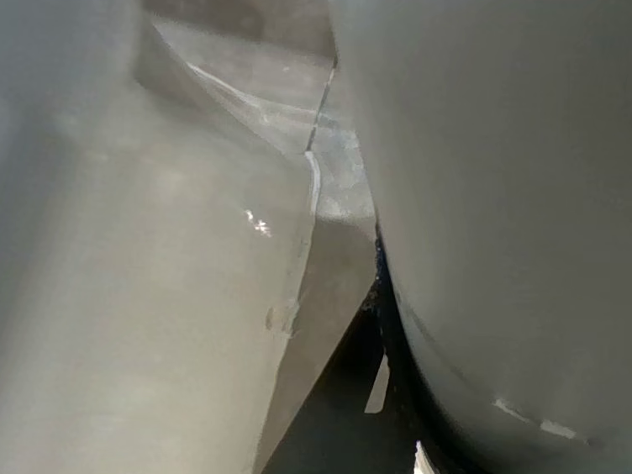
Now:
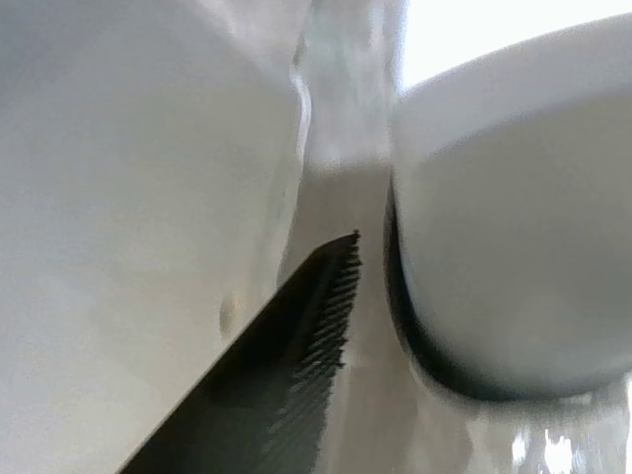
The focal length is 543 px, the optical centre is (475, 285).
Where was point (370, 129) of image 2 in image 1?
[361, 192]
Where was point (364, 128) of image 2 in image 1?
[357, 191]
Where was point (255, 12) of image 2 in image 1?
[280, 109]
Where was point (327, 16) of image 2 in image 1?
[330, 111]
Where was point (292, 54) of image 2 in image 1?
[306, 139]
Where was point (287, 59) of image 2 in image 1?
[302, 143]
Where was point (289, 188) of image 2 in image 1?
[306, 234]
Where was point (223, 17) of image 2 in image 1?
[257, 113]
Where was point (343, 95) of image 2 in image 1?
[342, 168]
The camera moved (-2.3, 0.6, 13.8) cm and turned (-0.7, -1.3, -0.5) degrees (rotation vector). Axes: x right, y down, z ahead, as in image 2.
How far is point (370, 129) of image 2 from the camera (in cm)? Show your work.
Match in image 1: (361, 192)
Lens distortion: small
Corrected for the turn = (361, 192) rotated by (0.7, 1.3, 0.5) degrees = (374, 185)
Parallax in y = 185 − 129 = 56 px
Pixels from centre = 185 − 285 = -100 px
Depth = (focal length × move down − pixels from centre × move ahead) ÷ parallax = (543 × 0.6 − (-100) × 13.8) ÷ 56 = (325.8 − (-1380)) ÷ 56 = 1705.8 ÷ 56 = 30.5 cm
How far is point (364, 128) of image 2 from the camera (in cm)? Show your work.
Match in image 1: (357, 191)
Lens distortion: small
Corrected for the turn = (357, 191) rotated by (0.7, 1.3, 0.5) degrees = (370, 184)
Parallax in y = 184 − 128 = 56 px
Pixels from centre = 184 − 285 = -101 px
Depth = (focal length × move down − pixels from centre × move ahead) ÷ parallax = (543 × 0.6 − (-101) × 13.8) ÷ 56 = (325.8 − (-1393.8)) ÷ 56 = 1719.6 ÷ 56 = 30.7 cm
